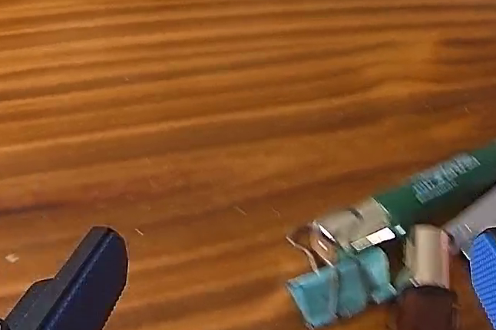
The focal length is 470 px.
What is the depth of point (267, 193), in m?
0.183
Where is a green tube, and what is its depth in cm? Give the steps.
Location: (436, 192)
Edge pixels: (427, 169), (448, 215)
Size in the image = sqrt((448 - 427)**2 + (215 - 169)**2) = 51 px
Actual size ~ 2.0 cm
Distance = focal length * actual size / size in the image = 470 * 2.0 / 51 = 18.4 cm
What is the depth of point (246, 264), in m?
0.160
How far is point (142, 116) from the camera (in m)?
0.202
